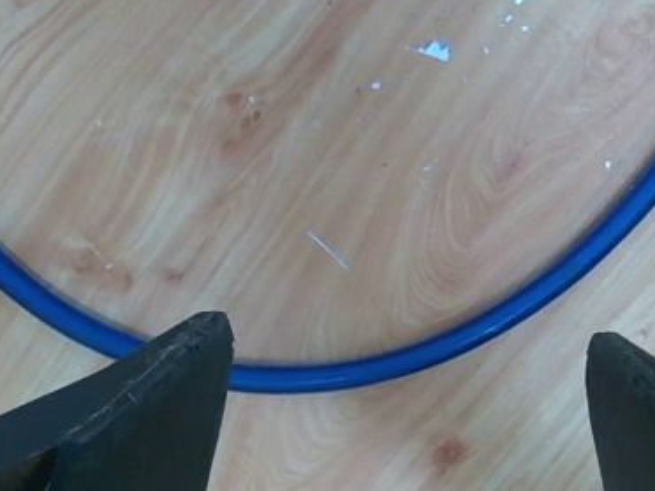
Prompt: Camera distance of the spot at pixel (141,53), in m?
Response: 0.319m

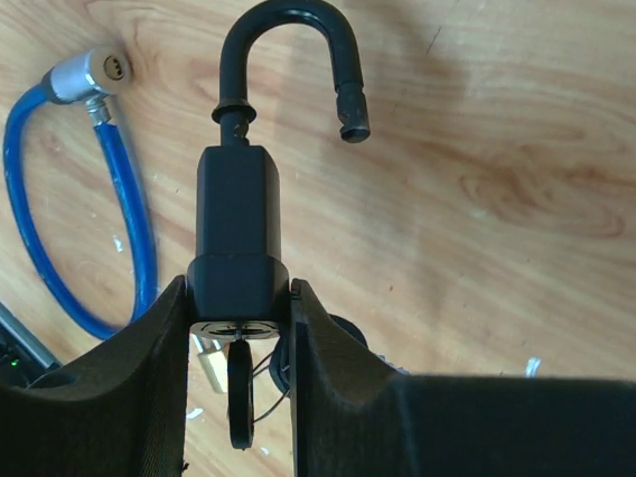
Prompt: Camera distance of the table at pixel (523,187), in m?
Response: 0.155m

